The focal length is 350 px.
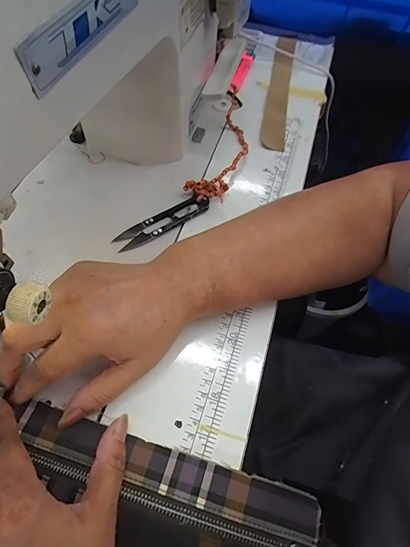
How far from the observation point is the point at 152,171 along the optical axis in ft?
1.247

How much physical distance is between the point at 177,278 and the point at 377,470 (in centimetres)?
19.9

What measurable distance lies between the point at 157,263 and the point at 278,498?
18.4 centimetres

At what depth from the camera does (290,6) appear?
532 millimetres

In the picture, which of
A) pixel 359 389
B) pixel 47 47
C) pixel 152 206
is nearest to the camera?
pixel 47 47

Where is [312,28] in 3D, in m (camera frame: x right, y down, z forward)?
(0.171, -0.390, 0.551)

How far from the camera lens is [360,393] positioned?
0.423 meters

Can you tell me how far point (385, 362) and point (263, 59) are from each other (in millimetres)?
458

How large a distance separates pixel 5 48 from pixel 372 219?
264 millimetres

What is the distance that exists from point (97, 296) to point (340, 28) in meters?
0.603

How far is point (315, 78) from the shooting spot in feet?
1.610

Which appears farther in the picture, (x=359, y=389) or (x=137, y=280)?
(x=359, y=389)

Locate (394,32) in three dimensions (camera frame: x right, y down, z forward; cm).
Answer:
(27.7, -35.3, 50.6)

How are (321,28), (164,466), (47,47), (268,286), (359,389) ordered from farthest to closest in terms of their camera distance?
(321,28), (359,389), (268,286), (164,466), (47,47)

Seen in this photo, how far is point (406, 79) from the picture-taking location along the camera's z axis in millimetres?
576

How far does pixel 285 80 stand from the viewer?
1.621 feet

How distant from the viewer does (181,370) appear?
27.4 centimetres

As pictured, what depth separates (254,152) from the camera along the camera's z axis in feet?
1.312

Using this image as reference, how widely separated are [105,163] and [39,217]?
0.094 m

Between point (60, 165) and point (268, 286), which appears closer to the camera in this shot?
point (268, 286)

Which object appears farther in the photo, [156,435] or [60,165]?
[60,165]

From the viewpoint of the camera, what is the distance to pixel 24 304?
15.7 cm

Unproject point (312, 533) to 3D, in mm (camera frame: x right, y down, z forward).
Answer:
(72, 175, 232)
